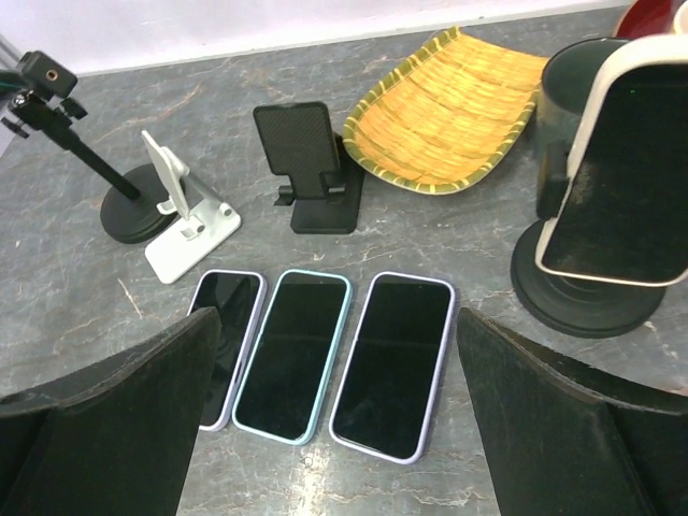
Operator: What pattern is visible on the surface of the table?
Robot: Marble-like veining
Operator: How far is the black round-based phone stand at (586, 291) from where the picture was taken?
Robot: about 12.5 inches
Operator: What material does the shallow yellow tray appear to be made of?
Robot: Woven bamboo or similar plant fibre
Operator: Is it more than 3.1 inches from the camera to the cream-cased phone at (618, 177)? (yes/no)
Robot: yes
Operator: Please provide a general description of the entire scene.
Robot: Three phones with dark screens lie side by side on a grey tabletop, between two dark gripper fingers at the lower edge of the photo. Behind them are several black and white stands and a yellow woven tray. On the right, a phone in a cream case is held upright above a round black base, with a dark mug behind it.
